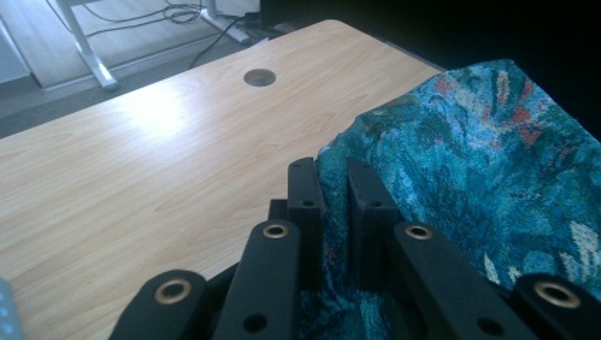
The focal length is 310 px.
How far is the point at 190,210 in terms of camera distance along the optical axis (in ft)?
1.028

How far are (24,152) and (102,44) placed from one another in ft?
5.640

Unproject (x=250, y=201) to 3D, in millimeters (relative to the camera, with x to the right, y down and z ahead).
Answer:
(-53, 33, 324)

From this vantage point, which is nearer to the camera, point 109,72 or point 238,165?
point 238,165

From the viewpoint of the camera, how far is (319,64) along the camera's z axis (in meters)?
0.508

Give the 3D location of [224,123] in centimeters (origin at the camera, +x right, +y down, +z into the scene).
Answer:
(-9.8, -6.0, 40.1)

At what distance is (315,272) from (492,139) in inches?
3.91

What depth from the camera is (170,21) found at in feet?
6.328

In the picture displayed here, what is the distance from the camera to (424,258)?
6.2cm

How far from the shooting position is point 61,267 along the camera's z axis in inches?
10.61

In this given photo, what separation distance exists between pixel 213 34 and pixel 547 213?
6.665 ft

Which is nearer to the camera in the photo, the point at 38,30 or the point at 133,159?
the point at 133,159

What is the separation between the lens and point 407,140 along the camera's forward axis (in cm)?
11.9

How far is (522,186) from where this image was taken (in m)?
0.115

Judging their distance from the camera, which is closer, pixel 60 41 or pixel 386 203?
pixel 386 203

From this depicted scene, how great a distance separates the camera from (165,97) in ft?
1.422

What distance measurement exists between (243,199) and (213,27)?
6.189ft

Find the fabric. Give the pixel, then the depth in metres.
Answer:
[484,170], 0.121 metres
